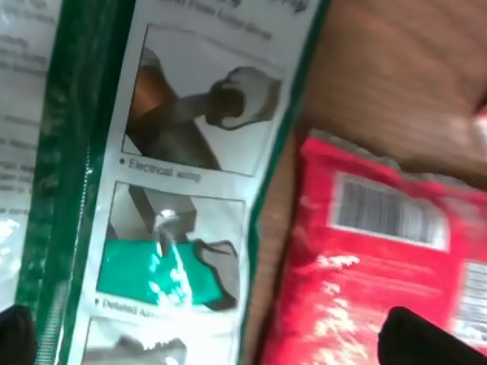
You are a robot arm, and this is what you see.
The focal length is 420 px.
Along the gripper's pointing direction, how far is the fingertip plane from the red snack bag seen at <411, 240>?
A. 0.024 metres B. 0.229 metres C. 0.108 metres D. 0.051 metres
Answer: D.
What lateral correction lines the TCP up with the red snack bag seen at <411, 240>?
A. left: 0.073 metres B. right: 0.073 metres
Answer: B.
